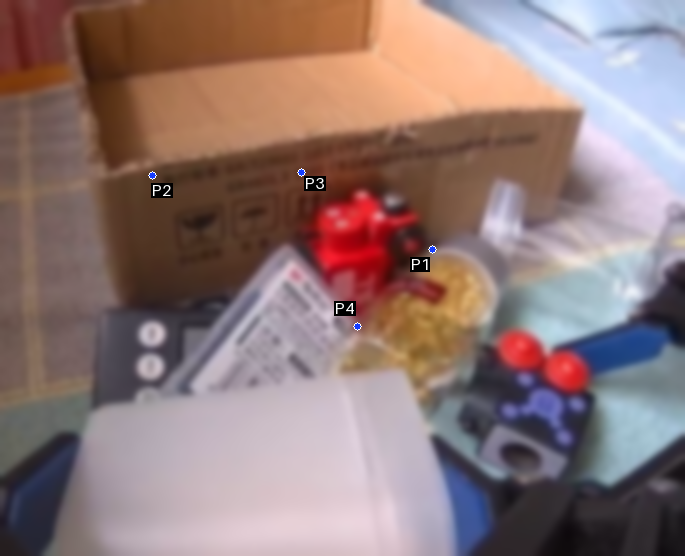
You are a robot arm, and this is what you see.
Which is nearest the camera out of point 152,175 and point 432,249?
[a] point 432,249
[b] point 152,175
b
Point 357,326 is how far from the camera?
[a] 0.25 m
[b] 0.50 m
a
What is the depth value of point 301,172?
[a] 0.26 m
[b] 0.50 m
a
